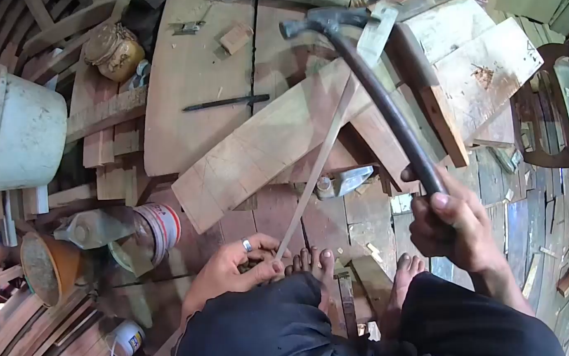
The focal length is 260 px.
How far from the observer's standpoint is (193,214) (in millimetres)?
344

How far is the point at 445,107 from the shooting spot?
27.9 centimetres

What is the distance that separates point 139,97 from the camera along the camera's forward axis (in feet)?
1.394

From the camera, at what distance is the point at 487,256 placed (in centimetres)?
18.1

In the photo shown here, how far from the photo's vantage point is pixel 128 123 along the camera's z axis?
19.74 inches

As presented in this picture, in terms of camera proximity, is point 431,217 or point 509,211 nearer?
point 431,217

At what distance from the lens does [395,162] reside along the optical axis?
310 millimetres

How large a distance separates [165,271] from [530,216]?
190.8 cm

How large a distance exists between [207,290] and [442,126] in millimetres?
370

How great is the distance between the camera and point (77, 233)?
55.1 centimetres

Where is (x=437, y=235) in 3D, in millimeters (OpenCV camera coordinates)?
(148, 55, 211)

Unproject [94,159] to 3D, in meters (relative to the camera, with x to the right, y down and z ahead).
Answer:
(-0.477, -0.053, 0.503)

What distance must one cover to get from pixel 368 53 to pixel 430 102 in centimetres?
10.5

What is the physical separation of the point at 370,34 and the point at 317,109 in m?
0.128

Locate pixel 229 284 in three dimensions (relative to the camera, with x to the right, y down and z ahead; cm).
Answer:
(-6.7, 12.5, 27.8)

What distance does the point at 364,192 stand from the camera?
0.993m

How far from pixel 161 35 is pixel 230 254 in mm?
409

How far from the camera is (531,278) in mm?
801

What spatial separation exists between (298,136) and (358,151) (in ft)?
0.277
